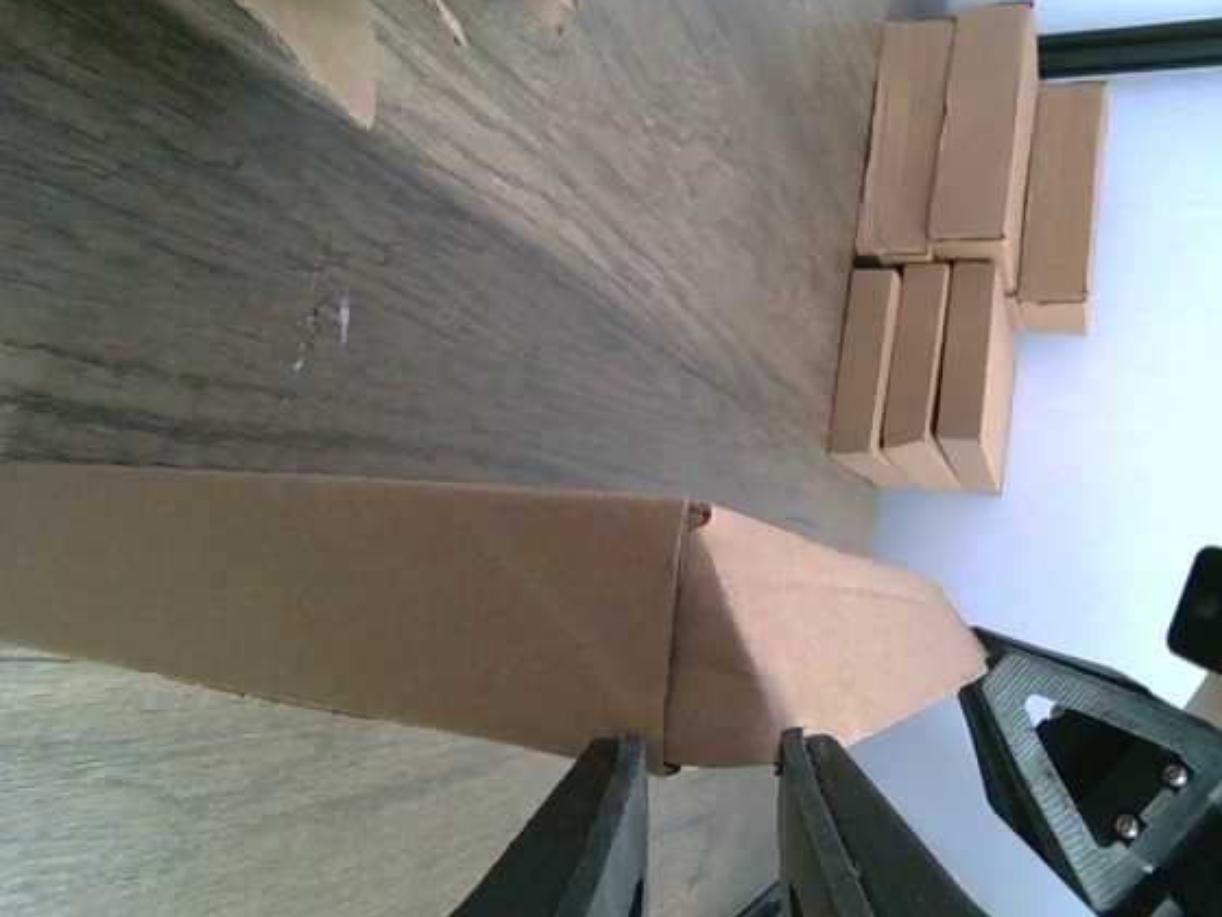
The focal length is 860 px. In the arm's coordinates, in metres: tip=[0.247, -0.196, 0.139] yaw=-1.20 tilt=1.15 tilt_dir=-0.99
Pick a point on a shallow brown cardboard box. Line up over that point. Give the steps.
Shallow brown cardboard box: pixel (546, 618)
Going straight down, the gripper lands at: (19, 600)
Error right in the image ≈ -0.003 m
Error up in the image ≈ 0.017 m (measured parallel to the ground, though from here the point appears below the landing spot)
Image right, in the arm's axes = (cos(yaw), sin(yaw)) = (cos(-1.20), sin(-1.20)) = (0.362, -0.932)
Image up, in the arm's axes = (-sin(yaw), cos(yaw)) = (0.932, 0.362)
Move = error right × image right + error up × image up = -0.003 × (0.362, -0.932) + 0.017 × (0.932, 0.362) = (0.015, 0.009) m
Target = tip + move = (0.247, -0.196) + (0.015, 0.009) = (0.262, -0.187) m
Length of the move = √(0.015² + 0.009²) = 0.017 m
Lined up before moving (within 0.02 m)? 0.017 < 0.02, so yes
